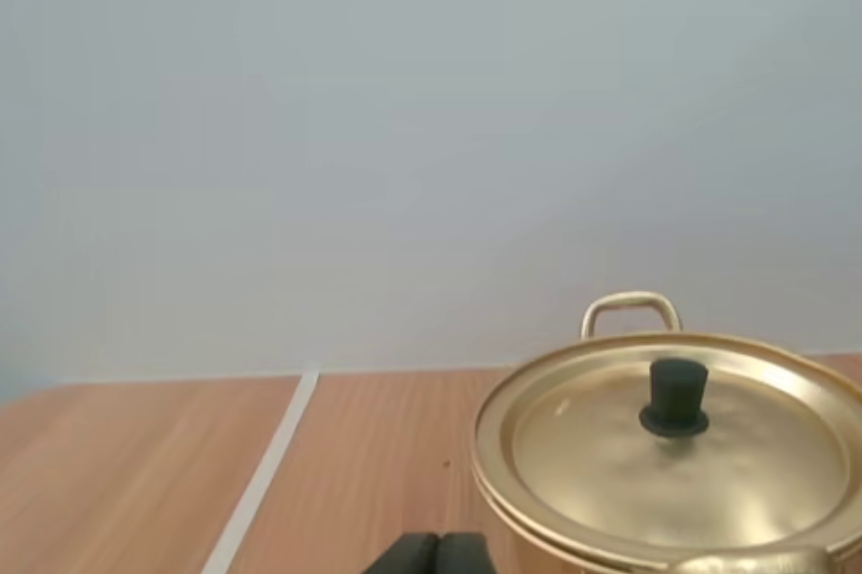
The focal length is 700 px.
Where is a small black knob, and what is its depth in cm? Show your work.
Position in the image: (675, 396)
Edges: (673, 357), (673, 436)
Span in the image = 436 - 357 = 79 px
Actual span ~ 3.1 cm
Depth = focal length * actual span / span in the image = 700 * 3.1 / 79 = 27.5 cm
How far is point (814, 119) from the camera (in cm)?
42.0
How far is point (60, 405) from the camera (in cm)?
47.9
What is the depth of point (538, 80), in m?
0.408
